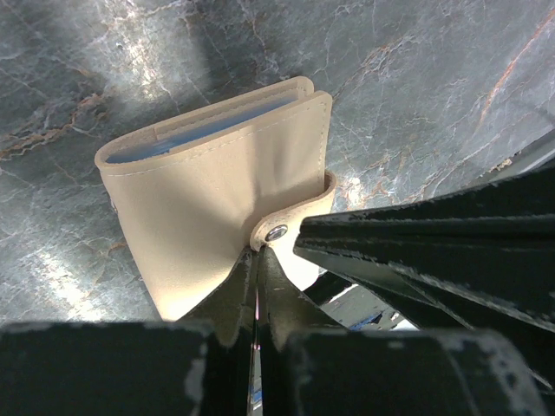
Which has the larger depth value, the spot at pixel <430, 150> or the spot at pixel <55, 85>?
the spot at pixel <430, 150>
Is the spot at pixel <44, 132> less than 0.14 m from the camera?
yep
From the camera, how far is the spot at pixel <452, 165> in m?
about 0.241 m
Could you tell me how far apart the spot at pixel <146, 235> and the spot at pixel <44, 132> really are in m?
about 0.040 m
